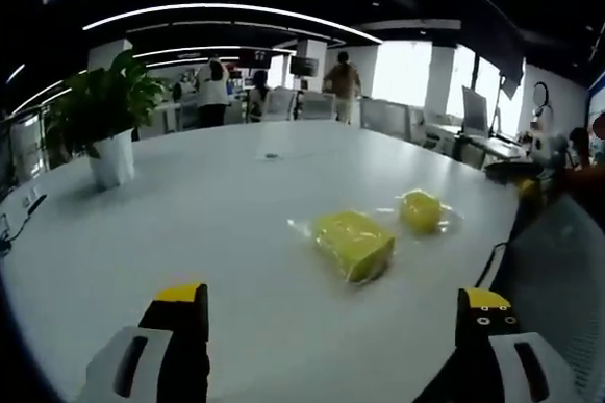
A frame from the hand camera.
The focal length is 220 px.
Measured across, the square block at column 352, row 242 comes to 0.100 m.
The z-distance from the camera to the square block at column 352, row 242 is 0.250 m.
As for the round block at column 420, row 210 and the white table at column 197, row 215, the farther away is the round block.
